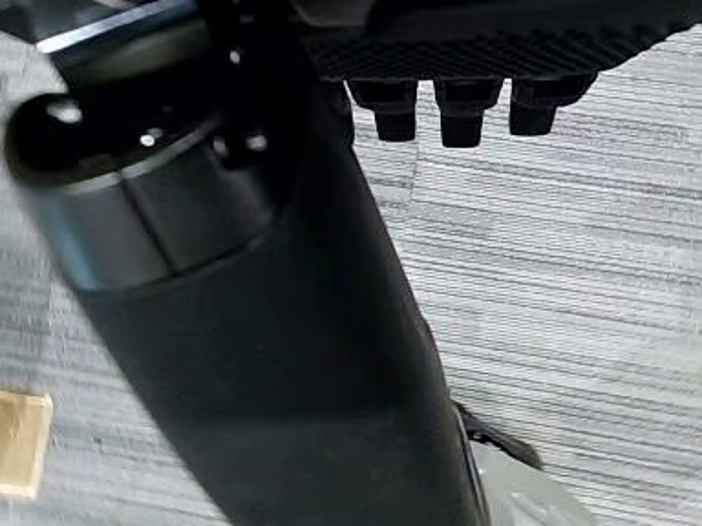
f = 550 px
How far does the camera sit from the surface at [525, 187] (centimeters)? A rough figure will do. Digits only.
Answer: 61
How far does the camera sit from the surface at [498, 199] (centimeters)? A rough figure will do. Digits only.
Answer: 62
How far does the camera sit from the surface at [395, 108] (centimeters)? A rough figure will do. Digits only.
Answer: 13
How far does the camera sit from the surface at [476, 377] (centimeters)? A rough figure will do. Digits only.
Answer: 61
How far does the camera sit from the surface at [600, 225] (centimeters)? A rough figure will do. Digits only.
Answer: 59
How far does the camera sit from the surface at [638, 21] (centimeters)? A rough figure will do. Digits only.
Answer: 6
